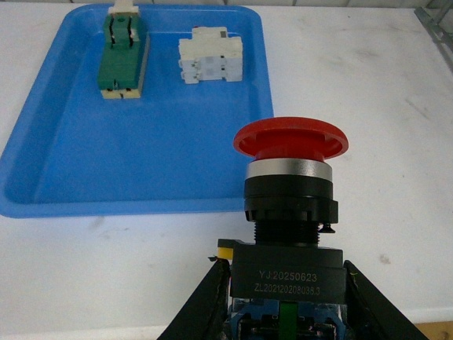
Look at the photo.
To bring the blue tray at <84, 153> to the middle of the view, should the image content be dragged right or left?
right
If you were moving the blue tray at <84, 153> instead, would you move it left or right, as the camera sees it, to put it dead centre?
right
